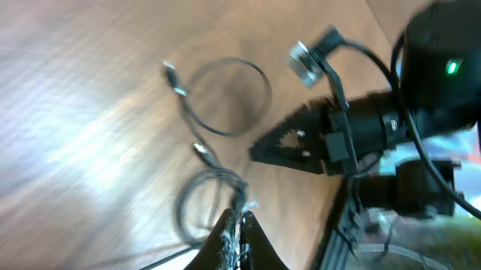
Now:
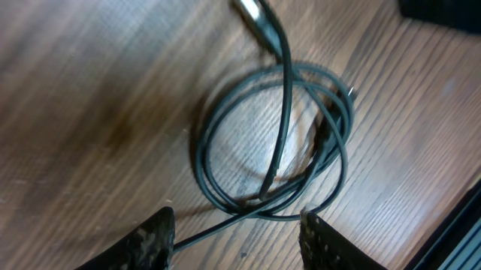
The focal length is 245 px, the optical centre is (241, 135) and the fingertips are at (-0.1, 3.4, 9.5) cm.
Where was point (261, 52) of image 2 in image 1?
[204, 164]
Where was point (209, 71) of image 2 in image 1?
[183, 172]
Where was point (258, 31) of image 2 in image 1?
[204, 157]
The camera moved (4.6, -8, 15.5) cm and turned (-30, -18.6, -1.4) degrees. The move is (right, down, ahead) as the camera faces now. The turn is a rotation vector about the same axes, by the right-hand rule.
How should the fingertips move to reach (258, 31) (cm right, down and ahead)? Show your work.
Same point in image 1: (204, 157)
Lens distortion: small
Without the rotation = (204, 157) rotated by (30, 18.6, 1.4) degrees = (288, 20)
Shift in x = 288 − 258 = 30 px
Pixels from centre = 288 − 241 = 47 px
Depth = (focal length × move right − pixels from centre × move ahead) / shift = (245 × 4.6 − 47 × 15.5) / 30 = (1127 − 728.5) / 30 = 398.5 / 30 = 13.3 cm
Right of the camera = (x − centre x) × depth / focal length = (258 − 241) × 13.3 / 245 = 0.9 cm
Down from the camera = (y − centre y) × depth / focal length = (31 − 135) × 13.3 / 245 = -5.6 cm
From the fingertips = (right, down, depth) − fingertips = (0.9, -5.6, 13.3) − (-0.1, 3.4, 9.5) = (1.0, -9.0, 3.8) cm
Would the fingertips close on that exact spot? no
